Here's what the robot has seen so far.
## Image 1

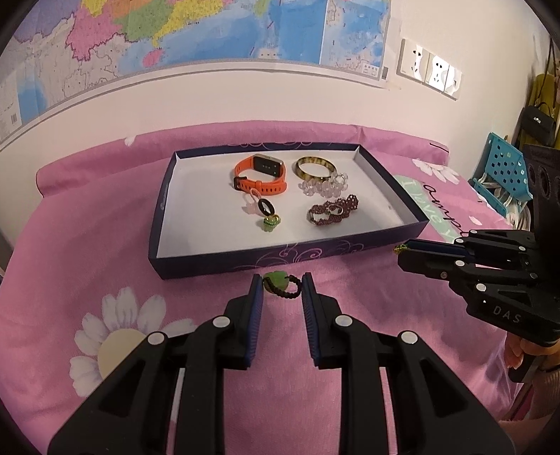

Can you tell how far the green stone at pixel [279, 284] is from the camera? 12.1 centimeters
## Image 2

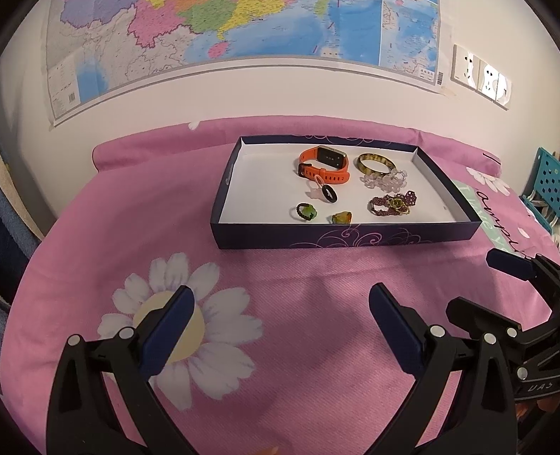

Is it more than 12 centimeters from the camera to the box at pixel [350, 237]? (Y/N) Y
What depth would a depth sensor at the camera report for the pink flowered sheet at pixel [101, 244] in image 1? 18.3 centimeters
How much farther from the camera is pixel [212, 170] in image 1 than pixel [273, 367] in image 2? 16.4 centimeters
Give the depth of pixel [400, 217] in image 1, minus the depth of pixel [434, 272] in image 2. 9.4 centimeters
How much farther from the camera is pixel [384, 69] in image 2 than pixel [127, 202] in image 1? 5.0 centimeters
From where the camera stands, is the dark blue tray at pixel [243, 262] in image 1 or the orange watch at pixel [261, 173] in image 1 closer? the dark blue tray
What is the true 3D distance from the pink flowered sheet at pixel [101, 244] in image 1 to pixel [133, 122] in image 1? 22.7 centimeters
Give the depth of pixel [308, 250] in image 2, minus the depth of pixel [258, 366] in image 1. 5.8 centimeters
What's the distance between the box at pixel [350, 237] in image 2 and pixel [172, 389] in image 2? 18.3 centimeters
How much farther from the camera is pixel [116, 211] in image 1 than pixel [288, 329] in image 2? 7.8 centimeters
